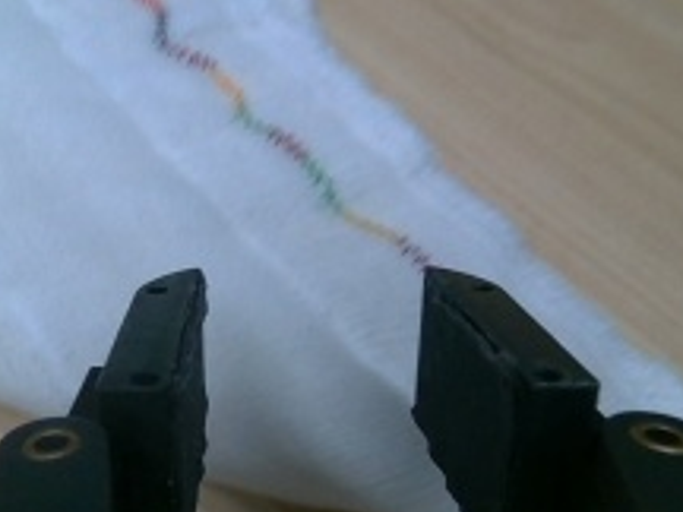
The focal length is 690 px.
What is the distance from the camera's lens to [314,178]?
0.148 metres

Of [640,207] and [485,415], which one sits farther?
[640,207]

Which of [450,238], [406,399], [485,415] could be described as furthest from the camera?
[450,238]

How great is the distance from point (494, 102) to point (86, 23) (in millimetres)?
102

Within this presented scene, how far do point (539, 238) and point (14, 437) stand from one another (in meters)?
0.121

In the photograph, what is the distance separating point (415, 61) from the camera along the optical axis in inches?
6.98

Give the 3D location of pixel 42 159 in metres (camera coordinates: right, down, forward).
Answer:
(-0.063, -0.020, 0.139)

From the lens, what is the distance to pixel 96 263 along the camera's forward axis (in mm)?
114

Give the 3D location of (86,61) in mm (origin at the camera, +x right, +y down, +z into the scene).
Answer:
(-60, -46, 157)

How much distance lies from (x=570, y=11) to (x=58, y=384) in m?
0.165

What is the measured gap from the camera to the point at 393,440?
10.0 centimetres

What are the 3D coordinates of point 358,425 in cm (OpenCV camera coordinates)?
(0.2, 2.4, 9.9)

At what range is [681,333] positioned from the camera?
0.151m

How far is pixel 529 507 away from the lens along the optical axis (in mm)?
74

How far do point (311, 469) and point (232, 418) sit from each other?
1.4cm

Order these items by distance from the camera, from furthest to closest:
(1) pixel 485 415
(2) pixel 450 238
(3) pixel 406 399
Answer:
1. (2) pixel 450 238
2. (3) pixel 406 399
3. (1) pixel 485 415

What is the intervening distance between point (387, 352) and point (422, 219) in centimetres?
4.9

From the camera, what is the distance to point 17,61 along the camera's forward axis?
0.154 metres

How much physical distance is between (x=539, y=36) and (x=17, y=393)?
155 millimetres

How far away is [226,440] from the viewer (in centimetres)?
9.7

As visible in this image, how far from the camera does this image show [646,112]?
7.09 inches

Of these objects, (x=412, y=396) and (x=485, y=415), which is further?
(x=412, y=396)

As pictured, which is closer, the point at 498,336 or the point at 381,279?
the point at 498,336
